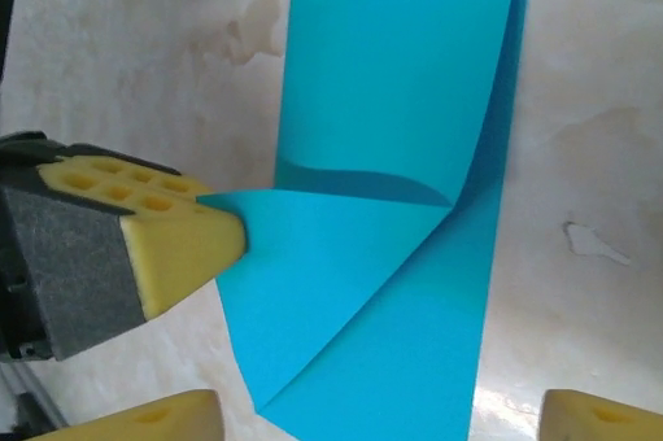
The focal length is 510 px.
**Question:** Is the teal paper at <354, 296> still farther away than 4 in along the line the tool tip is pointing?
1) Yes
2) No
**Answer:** 2

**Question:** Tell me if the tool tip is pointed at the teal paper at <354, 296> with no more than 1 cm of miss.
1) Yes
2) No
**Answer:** 2

